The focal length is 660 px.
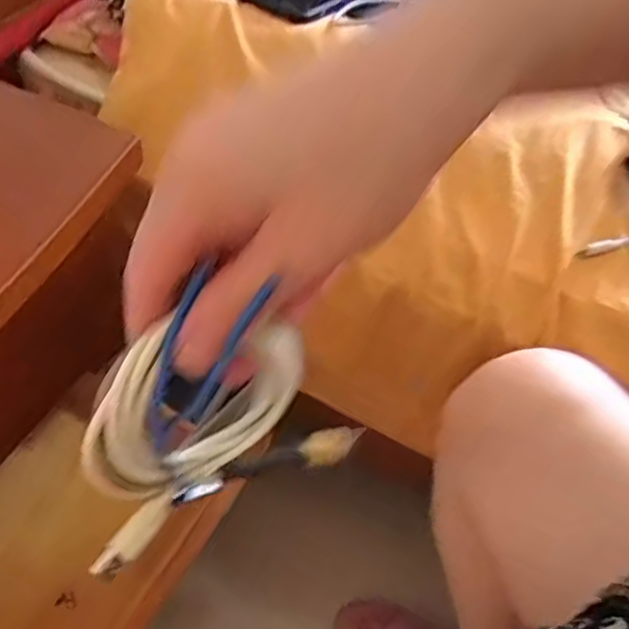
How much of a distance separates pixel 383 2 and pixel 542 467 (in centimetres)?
43.7

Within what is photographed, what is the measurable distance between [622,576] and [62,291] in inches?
16.73

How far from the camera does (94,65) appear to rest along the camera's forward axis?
65.7 cm

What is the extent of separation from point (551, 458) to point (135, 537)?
0.29m

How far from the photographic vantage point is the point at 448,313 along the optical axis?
54.4cm

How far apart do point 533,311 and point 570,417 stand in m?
0.10

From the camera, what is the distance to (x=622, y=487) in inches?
16.85

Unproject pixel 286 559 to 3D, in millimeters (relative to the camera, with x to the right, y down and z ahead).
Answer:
(-36, 318, 821)

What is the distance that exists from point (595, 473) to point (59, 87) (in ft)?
1.85

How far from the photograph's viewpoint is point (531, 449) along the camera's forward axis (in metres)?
0.44

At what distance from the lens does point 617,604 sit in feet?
1.35

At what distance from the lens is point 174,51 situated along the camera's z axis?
1.944 ft

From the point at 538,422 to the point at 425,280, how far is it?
0.504 feet

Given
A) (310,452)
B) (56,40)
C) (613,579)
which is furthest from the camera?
(56,40)

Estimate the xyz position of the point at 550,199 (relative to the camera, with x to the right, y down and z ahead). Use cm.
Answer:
(17.7, -8.3, 54.3)

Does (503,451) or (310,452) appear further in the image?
(503,451)

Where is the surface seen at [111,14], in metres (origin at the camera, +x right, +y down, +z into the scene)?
(-0.187, -0.268, 0.636)

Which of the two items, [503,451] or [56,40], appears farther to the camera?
[56,40]

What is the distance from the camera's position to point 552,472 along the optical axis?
1.438 ft

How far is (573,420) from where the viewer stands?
0.44 meters

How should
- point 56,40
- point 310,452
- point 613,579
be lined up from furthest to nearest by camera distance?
point 56,40 > point 613,579 > point 310,452

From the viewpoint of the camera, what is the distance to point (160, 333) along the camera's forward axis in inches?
9.11
